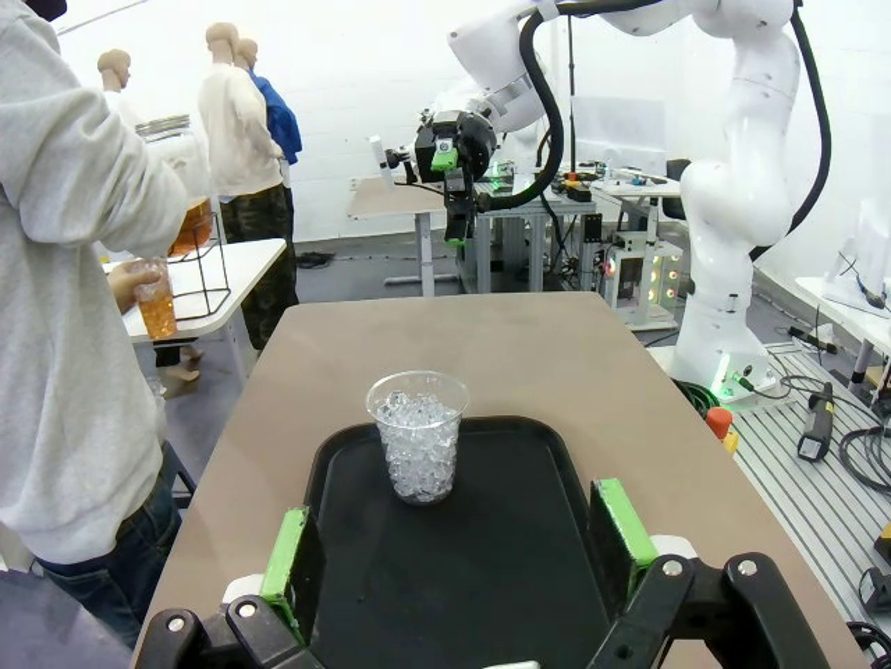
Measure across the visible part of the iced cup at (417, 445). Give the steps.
Real span: about 12.6 cm
Edges: (417, 371), (417, 503)
Span in pixels = 503 - 371 = 132 px
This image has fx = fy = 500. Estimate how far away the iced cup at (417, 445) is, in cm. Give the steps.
Distance from the camera = focal length * real span / span in pixels = 500 * 12.6 / 132 = 47.7 cm
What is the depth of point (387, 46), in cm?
348.6
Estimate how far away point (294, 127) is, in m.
2.365
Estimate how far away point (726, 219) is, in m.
0.676
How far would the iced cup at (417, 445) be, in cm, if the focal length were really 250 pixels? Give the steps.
Distance from the camera = focal length * real span / span in pixels = 250 * 12.6 / 132 = 23.9 cm
